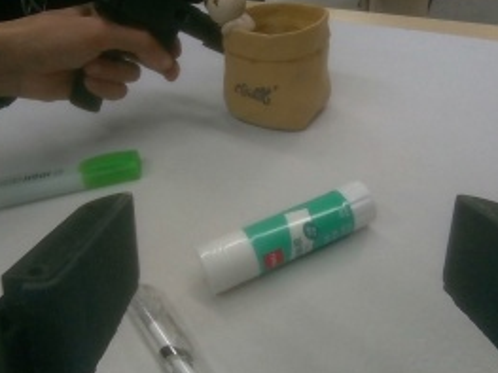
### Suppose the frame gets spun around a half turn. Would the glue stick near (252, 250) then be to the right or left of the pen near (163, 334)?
left

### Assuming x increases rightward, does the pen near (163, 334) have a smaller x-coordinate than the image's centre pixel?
yes

